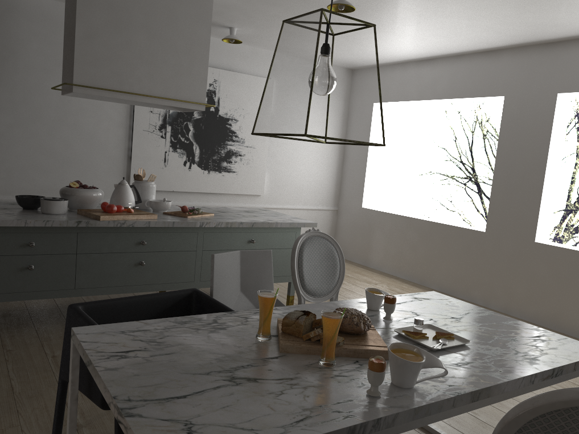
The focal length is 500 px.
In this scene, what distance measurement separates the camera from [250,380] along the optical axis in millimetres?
1403

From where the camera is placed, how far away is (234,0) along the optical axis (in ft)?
12.9

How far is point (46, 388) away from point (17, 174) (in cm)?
269

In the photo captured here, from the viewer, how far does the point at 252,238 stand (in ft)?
12.3

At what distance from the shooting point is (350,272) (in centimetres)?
565

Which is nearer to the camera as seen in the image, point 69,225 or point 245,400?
point 245,400

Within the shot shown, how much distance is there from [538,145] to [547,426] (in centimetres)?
382

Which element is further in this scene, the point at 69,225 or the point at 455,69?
the point at 455,69

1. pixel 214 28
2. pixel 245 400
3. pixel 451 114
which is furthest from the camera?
pixel 451 114

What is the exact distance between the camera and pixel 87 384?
174 cm

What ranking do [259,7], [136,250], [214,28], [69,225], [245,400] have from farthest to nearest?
[214,28] > [259,7] > [136,250] > [69,225] > [245,400]

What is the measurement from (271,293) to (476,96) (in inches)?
153

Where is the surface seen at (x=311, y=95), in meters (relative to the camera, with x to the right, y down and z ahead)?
(0.06, -0.34, 1.40)

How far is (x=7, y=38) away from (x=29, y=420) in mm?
3456

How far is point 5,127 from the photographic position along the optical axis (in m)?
4.37

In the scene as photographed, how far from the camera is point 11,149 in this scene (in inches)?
174

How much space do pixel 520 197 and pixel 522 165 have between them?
0.92 feet

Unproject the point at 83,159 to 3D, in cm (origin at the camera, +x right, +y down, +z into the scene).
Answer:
(-194, -54, 476)

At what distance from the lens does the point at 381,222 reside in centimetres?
589

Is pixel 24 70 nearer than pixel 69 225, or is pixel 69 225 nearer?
pixel 69 225

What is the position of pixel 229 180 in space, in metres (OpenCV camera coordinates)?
(-0.66, -0.41, 5.59)

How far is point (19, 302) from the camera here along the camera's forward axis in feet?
11.8

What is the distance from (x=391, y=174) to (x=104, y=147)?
340cm
